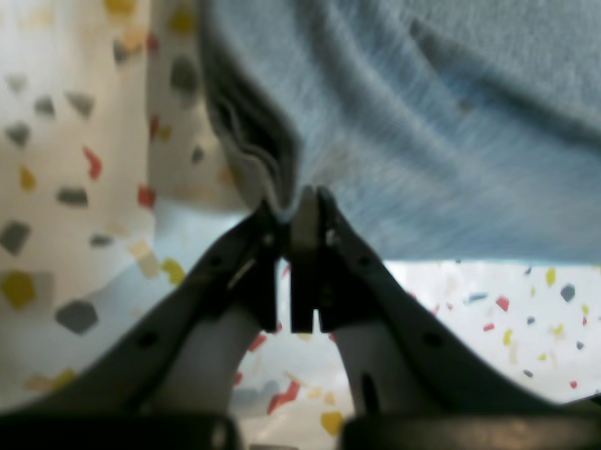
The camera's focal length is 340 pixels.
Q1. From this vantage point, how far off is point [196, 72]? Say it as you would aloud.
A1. Fourteen centimetres

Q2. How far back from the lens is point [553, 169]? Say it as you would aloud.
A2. Twenty centimetres

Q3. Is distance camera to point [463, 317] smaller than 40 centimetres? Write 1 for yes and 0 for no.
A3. 1

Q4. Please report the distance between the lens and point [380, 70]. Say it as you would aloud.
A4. Fifteen centimetres

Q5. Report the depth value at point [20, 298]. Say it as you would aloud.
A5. Thirteen centimetres

